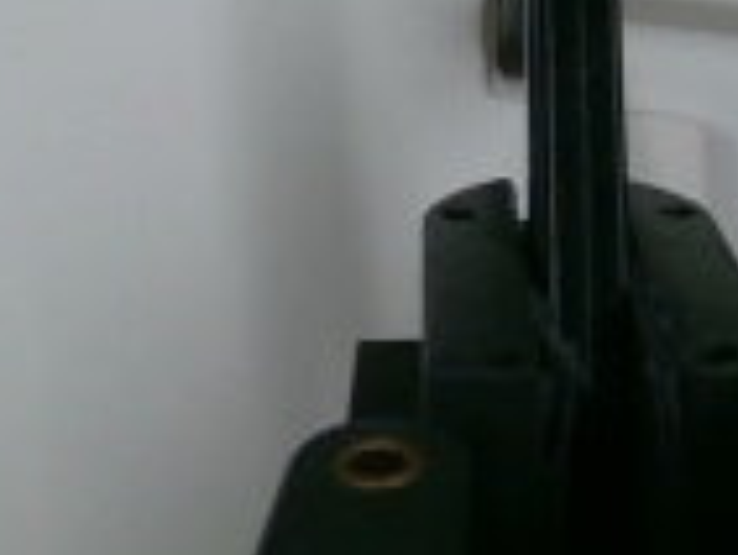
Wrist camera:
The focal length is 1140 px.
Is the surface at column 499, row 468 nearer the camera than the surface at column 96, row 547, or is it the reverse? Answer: The surface at column 499, row 468
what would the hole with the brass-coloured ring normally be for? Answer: taking a screw or bolt
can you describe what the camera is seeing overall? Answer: dark mechanical parts fill the lower right, with a tall black bar rising out of the top of the frame. behind them is a plain, pale grey-white surface that takes up most of the left side. the picture is quite blurry, and a few pale shapes show near the top right.
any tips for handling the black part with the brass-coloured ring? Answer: hold it by its solid body and keep the ringed hole clear of dirt.
